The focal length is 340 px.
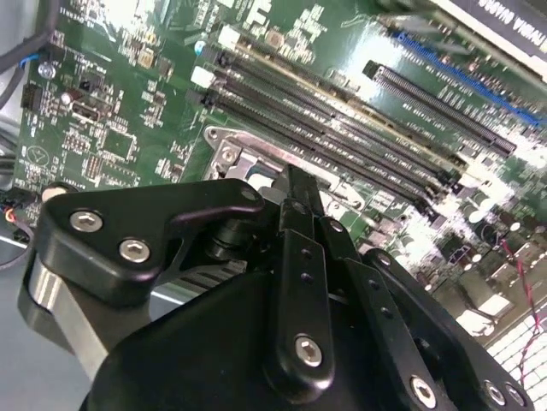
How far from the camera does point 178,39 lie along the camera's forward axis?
16.4 centimetres

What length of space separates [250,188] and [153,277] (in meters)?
0.053

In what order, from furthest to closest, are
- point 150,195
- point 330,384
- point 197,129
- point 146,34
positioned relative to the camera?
point 197,129 → point 146,34 → point 150,195 → point 330,384

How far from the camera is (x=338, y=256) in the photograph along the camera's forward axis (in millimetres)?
107

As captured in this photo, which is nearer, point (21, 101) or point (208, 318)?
point (208, 318)

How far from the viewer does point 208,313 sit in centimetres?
7.0

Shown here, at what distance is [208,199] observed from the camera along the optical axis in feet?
0.320

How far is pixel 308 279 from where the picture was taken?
0.275ft

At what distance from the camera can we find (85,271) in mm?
66

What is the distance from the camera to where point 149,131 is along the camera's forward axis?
18.7cm

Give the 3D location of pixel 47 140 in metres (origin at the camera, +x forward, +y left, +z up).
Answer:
(0.190, 0.127, 0.036)

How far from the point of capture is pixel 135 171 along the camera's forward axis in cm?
19.9

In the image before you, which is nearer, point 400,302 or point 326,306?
point 326,306

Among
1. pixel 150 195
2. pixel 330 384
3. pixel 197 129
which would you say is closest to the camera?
pixel 330 384

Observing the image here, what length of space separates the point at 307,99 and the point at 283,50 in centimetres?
2.7

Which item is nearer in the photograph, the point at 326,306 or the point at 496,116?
the point at 326,306

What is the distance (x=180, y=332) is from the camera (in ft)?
0.207

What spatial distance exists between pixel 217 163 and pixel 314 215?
0.083 meters

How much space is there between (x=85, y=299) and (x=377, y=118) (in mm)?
162

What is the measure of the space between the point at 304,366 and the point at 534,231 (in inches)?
8.44

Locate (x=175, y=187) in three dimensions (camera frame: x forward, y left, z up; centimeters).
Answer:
(9.5, 2.7, 0.4)

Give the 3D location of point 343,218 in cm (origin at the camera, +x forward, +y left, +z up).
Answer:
(21.4, -4.5, -0.9)

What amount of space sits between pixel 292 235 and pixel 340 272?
0.063 ft
